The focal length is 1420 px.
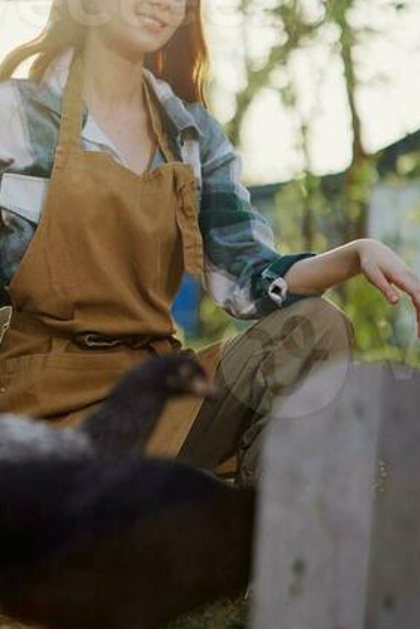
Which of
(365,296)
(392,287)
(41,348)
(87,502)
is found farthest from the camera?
(365,296)

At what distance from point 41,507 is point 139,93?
1.64m

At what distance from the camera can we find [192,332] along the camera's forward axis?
11813 millimetres

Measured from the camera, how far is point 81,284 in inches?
132

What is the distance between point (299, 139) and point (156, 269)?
5.04 meters

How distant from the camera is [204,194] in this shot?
358 centimetres

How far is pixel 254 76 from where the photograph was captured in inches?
336

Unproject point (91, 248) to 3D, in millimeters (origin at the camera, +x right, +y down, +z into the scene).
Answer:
(-277, -154, 3327)

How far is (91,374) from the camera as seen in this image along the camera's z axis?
335 cm

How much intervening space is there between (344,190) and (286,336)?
17.1 ft

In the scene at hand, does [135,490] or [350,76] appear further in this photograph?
[350,76]

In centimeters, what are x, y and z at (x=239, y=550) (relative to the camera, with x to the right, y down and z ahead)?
(5, 39, 235)

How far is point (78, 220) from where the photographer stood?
3.31 meters

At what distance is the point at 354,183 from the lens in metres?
7.89

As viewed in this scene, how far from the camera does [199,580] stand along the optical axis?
228cm

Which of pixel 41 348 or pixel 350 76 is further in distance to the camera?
pixel 350 76

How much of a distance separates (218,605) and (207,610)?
0.07 meters

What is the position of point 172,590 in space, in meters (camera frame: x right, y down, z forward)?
(-0.06, 0.44, 2.23)

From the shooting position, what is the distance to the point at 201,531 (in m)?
2.23

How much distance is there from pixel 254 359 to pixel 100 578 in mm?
1168

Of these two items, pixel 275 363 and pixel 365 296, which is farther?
pixel 365 296

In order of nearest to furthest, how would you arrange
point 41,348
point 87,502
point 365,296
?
point 87,502
point 41,348
point 365,296

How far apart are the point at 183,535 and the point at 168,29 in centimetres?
155
